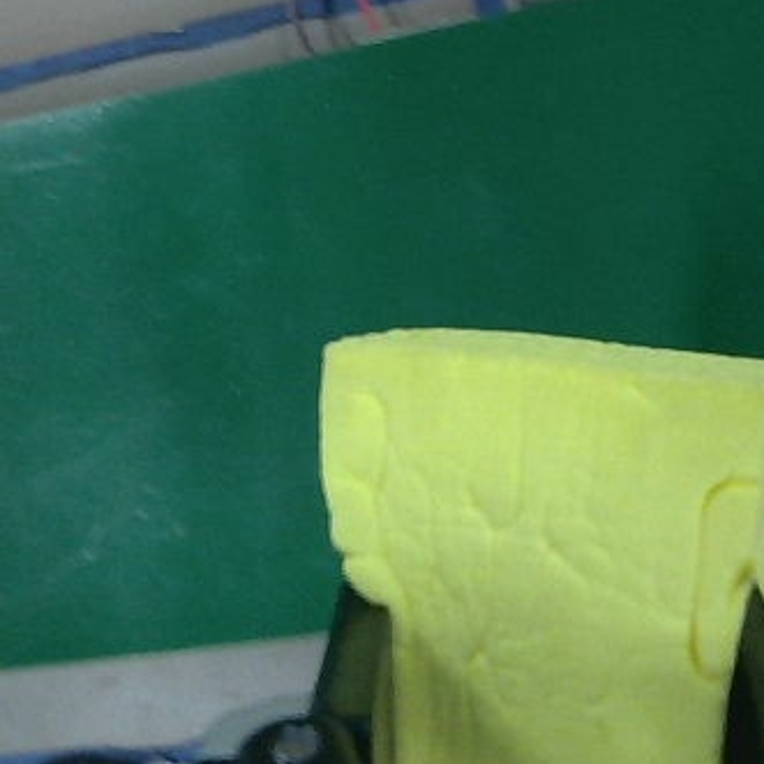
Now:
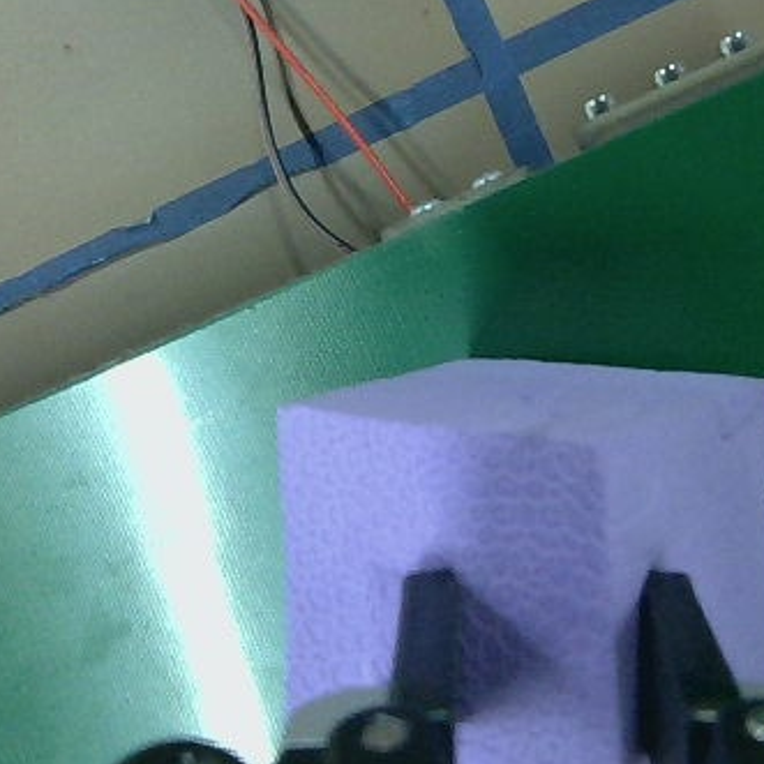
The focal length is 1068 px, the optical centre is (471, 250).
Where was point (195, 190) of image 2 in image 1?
[222, 14]
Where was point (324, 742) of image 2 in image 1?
on the gripper
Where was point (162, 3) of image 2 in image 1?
out of view
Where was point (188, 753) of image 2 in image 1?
on the gripper
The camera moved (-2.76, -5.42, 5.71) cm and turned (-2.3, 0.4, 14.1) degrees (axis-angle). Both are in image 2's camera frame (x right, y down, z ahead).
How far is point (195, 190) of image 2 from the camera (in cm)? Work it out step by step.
Match in image 1: (222, 14)
Lens distortion: small
With the camera's turn undone = (222, 14) rotated by (2.3, -0.4, -14.1) degrees = (156, 38)
Disparity in y = 38 - 190 = -152 px
Pixels from centre = 38 - 250 = -212 px
Depth = (focal length · move down - pixels from centre · move ahead) / disparity = (1068 · (-5.42) - (-212) · 5.71) / (-152) = (-5788.56 - (-1210.52)) / (-152) = -4578.04 / (-152) = 30.1 cm
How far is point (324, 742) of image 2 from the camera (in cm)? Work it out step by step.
Match in image 1: it moves with the camera, so can't triangulate
Depth by eye ≈ 11.5 cm
